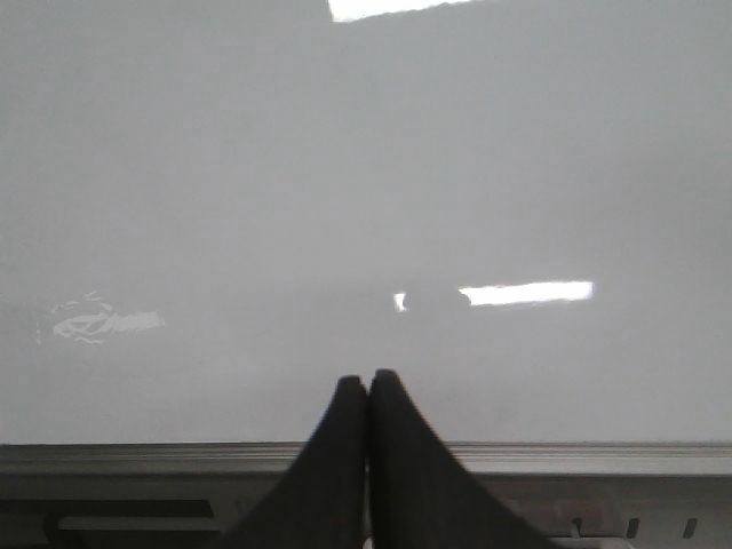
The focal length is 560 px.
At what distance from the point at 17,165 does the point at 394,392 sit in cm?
36.4

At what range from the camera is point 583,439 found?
32.0 cm

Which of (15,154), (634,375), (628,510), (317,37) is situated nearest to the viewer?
(634,375)

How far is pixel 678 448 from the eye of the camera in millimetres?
315

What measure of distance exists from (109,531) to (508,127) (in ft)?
1.429

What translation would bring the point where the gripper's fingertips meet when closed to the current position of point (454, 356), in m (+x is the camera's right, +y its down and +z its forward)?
(0.049, 0.023, 0.211)

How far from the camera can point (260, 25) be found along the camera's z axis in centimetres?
34.5

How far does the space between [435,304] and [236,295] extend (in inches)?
4.82

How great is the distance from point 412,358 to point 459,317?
0.037m

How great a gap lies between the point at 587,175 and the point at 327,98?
15.8 cm

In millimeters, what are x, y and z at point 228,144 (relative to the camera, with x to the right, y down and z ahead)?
(-89, -73, 349)

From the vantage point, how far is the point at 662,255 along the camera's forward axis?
12.33 inches

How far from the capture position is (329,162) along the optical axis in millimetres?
339

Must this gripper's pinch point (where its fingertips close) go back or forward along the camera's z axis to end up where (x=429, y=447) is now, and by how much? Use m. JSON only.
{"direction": "back", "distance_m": 0.034}

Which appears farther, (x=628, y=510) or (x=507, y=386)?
(x=628, y=510)

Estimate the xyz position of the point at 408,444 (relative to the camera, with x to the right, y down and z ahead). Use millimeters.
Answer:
(6, 27, 84)

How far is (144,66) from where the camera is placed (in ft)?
1.169

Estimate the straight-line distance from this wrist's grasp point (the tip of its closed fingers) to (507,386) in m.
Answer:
0.225

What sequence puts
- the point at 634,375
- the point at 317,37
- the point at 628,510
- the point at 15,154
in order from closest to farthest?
the point at 634,375 < the point at 317,37 < the point at 15,154 < the point at 628,510

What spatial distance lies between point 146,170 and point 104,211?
38 mm

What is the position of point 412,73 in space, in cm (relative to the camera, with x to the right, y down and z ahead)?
(2.5, -11.1, 33.2)

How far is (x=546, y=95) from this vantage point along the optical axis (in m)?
0.322

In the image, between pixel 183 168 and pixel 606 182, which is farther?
pixel 183 168

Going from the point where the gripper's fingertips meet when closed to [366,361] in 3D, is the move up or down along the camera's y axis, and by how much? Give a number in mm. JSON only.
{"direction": "down", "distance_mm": 28}

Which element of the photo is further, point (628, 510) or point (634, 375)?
point (628, 510)

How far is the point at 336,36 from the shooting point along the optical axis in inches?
13.31

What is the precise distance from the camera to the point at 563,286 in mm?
320
